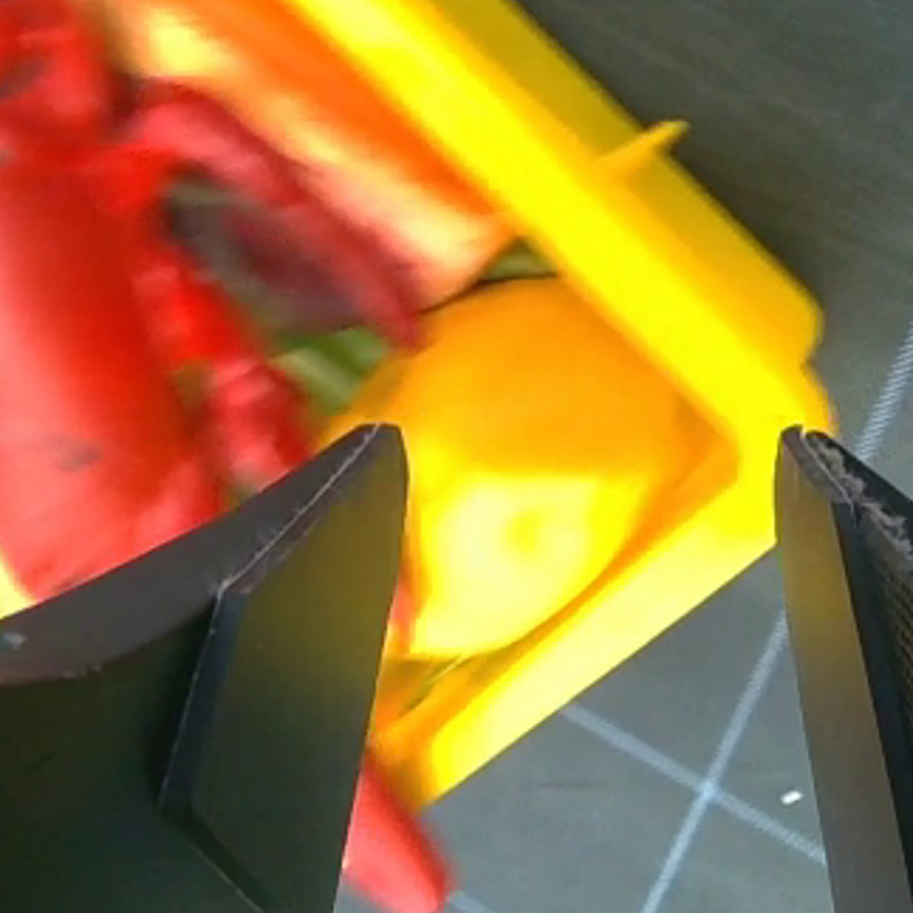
[request] For someone looking through this camera's viewfinder, is the yellow plastic tray at (631,255) on their right or left?
[reply] right
[request] The yellow plastic tray at (631,255) would end up on which side, right or left, if the picture were turned through 180°?
[reply] left
